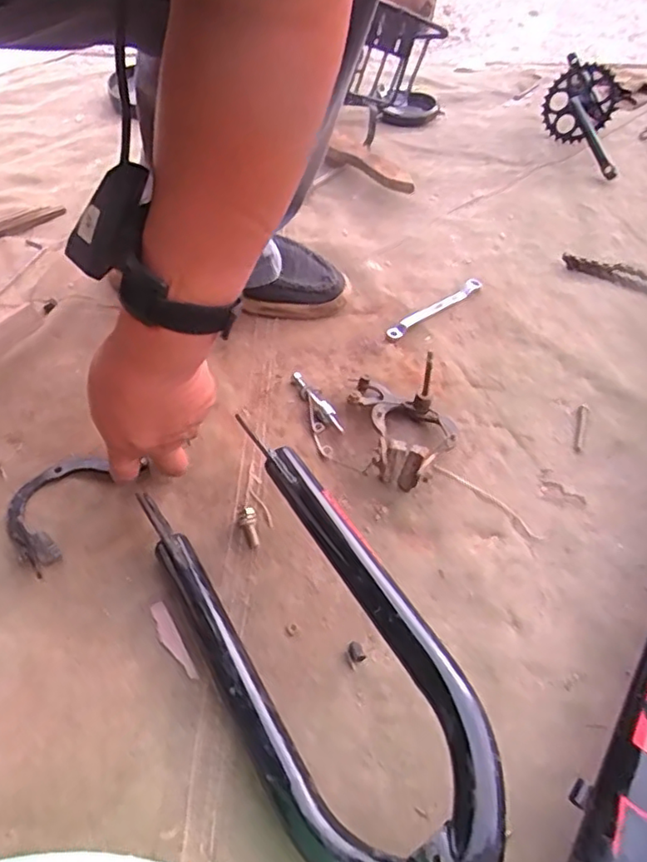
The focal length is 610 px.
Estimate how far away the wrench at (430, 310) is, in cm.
66.6
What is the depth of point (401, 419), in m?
0.512
